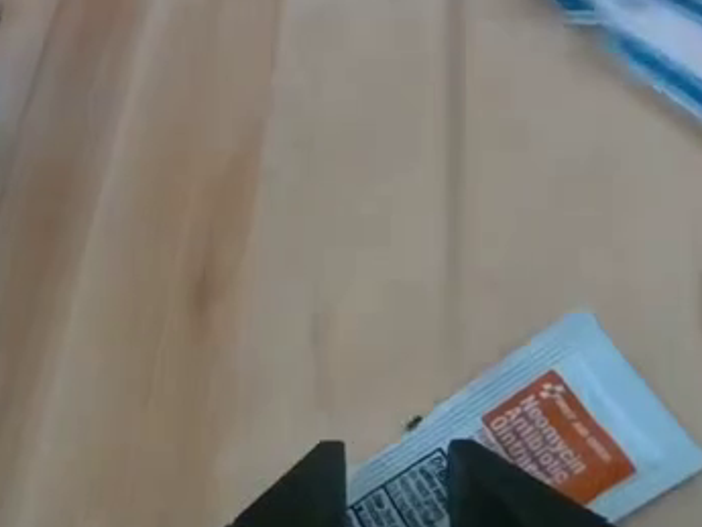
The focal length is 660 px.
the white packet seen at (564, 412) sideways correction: Right: 1.1 inches
